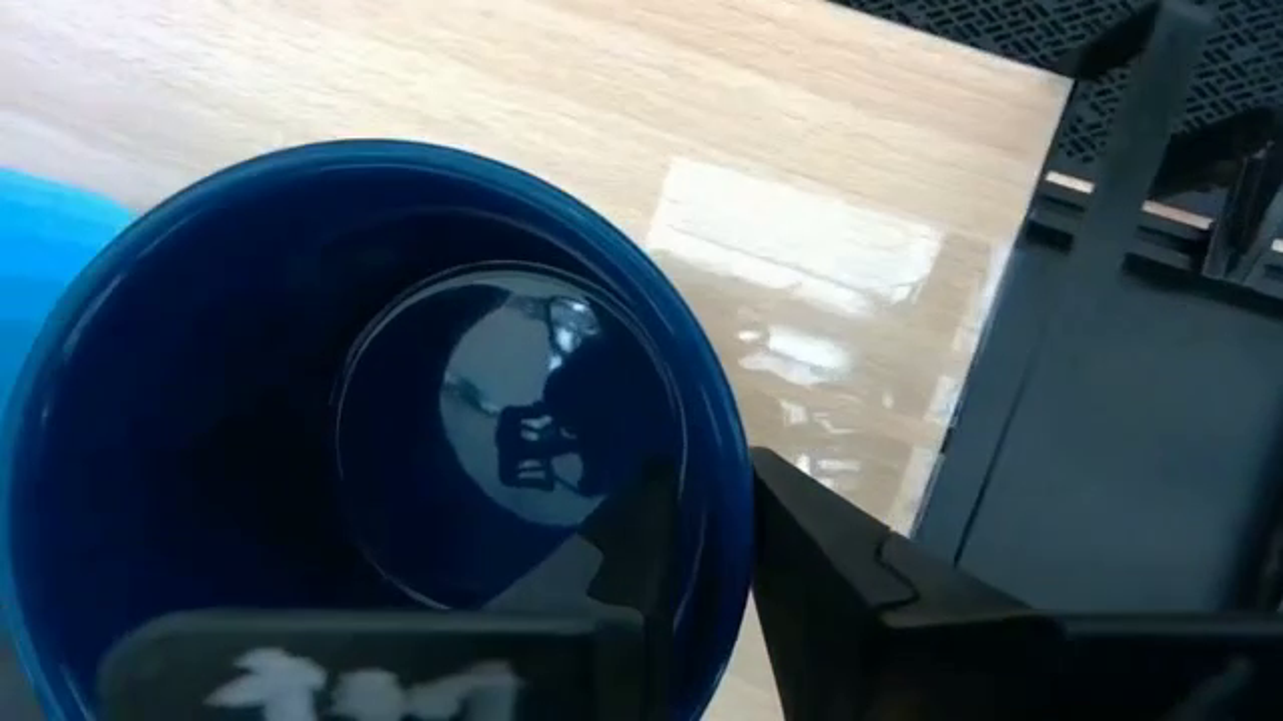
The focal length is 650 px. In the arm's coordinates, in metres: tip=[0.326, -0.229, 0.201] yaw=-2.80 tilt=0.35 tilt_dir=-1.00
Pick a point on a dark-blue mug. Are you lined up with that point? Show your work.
Dark-blue mug: pixel (361, 463)
Going straight down, the gripper lands at: (709, 469)
Error right in the image ≈ -0.076 m
Error up in the image ≈ -0.006 m
Image right, in the arm's axes = (cos(yaw), sin(yaw)) = (cos(-2.80), sin(-2.80)) = (-0.942, -0.335)
Image up, in the arm's axes = (-sin(yaw), cos(yaw)) = (0.335, -0.942)
Move = error right × image right + error up × image up = -0.076 × (-0.942, -0.335) + (-0.006) × (0.335, -0.942) = (0.070, 0.031) m
New position = tip + move = (0.326, -0.229) + (0.070, 0.031) = (0.396, -0.198) m
Length of the move = √(0.070² + 0.031²) = 0.077 m
Lined up (within 0.02 m)? 0.077 ≥ 0.02, so no
